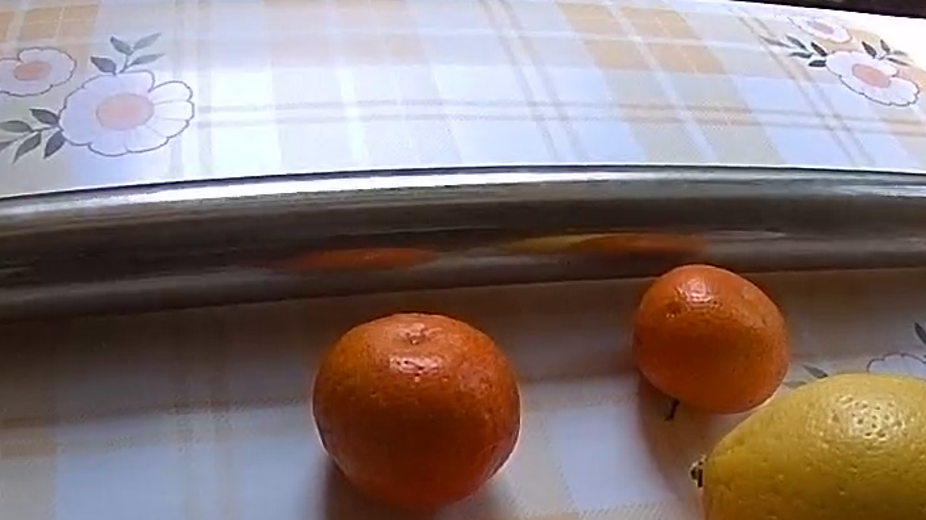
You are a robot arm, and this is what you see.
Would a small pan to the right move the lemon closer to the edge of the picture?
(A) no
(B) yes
(A)
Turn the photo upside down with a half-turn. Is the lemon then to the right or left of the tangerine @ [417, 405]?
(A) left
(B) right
(A)
